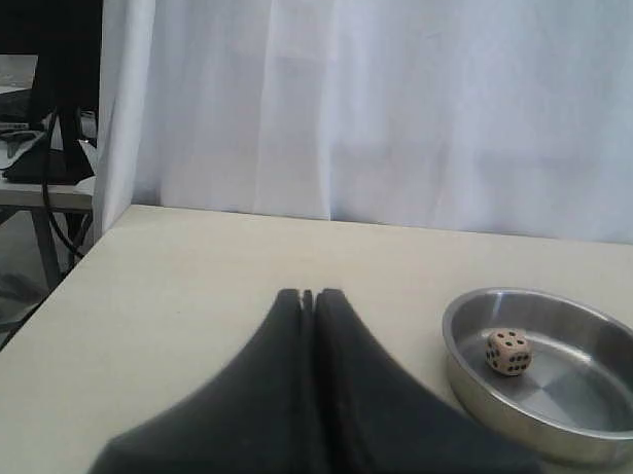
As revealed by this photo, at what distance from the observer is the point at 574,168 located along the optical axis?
671 millimetres

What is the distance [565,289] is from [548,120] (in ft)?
0.711

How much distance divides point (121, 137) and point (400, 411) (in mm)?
648

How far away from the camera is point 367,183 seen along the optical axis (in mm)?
697

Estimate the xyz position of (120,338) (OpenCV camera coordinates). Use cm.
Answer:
(-17.4, 9.1, 46.0)

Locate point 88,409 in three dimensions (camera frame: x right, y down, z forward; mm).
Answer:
(-170, 128, 387)

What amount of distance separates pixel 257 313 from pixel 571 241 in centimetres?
46.7

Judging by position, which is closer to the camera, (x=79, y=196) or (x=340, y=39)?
(x=340, y=39)

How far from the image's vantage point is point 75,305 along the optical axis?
0.500m

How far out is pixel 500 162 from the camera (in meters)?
0.674

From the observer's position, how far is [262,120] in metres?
0.651

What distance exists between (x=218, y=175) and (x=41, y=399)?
0.373 m

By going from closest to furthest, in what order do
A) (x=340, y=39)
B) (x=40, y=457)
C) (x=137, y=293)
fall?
1. (x=40, y=457)
2. (x=137, y=293)
3. (x=340, y=39)

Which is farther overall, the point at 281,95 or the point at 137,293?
the point at 281,95

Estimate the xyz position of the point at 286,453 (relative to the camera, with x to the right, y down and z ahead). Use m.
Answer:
(-0.003, 0.023, 0.054)

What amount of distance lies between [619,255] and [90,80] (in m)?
0.781

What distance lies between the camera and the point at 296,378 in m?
0.079

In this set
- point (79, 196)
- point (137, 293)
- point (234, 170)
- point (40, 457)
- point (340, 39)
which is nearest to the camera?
point (40, 457)

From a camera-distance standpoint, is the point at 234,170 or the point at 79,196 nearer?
the point at 234,170

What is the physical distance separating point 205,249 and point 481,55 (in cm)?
40.9

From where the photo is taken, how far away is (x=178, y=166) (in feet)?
2.273

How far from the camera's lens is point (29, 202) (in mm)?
837

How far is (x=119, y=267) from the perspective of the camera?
0.566 meters
